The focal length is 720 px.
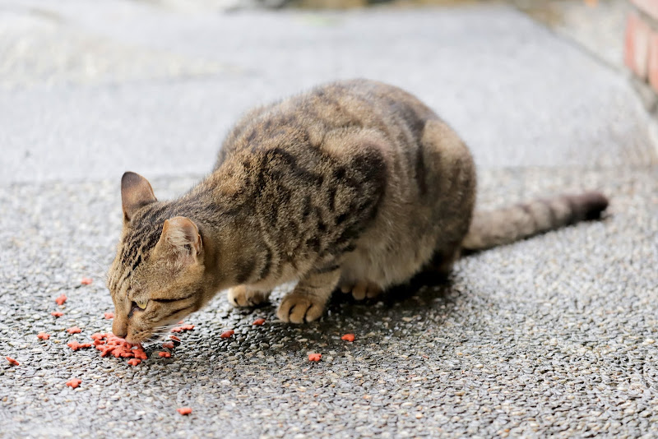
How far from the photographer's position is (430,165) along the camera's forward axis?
145 inches

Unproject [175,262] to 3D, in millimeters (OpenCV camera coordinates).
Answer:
(-616, 173, 2877)

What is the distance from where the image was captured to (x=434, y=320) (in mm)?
3496

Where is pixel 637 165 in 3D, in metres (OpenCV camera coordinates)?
(2.34, -0.41, 5.45)

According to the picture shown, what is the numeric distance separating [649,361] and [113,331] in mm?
2268

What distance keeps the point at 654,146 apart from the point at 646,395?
10.9ft

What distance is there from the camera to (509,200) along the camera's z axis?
4.92 meters

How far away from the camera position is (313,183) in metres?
3.25

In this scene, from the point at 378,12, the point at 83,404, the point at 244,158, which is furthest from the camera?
the point at 378,12

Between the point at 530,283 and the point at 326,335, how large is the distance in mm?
1224

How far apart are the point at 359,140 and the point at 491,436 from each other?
1463 mm

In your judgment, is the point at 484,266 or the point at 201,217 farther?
the point at 484,266

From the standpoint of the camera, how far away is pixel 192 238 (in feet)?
9.25

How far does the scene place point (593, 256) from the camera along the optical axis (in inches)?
162

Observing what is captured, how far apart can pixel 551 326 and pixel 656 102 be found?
10.0 ft

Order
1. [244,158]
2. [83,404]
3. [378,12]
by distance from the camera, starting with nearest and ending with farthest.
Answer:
[83,404]
[244,158]
[378,12]

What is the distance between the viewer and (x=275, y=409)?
107 inches

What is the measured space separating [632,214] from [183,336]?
3.02 meters

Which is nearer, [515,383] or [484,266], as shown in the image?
[515,383]

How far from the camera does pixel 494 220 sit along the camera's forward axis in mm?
4246

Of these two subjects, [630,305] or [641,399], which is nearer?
[641,399]

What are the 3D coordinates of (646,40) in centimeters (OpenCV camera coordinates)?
(249, -140, 561)

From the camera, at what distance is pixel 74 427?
2570 mm
